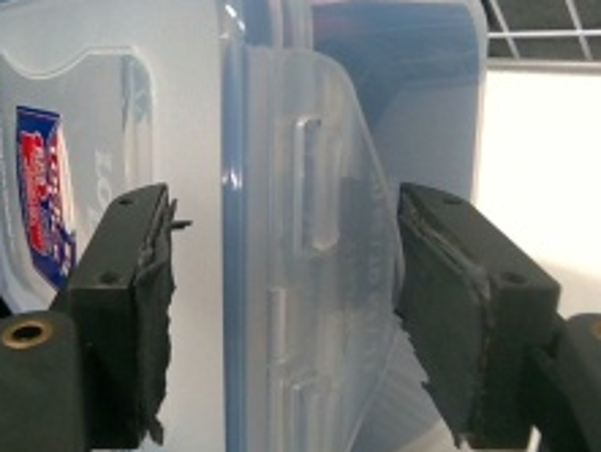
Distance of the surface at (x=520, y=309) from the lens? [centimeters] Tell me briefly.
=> Close to 7.5 cm.
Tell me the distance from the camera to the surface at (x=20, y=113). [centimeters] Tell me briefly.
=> It's roughly 22.3 cm from the lens.
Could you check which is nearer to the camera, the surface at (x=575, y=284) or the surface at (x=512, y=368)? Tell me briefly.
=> It looks like the surface at (x=512, y=368) is nearer.
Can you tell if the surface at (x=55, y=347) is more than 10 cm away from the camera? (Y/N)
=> N
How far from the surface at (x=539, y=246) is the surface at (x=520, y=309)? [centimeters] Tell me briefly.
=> 34.6 cm or so.
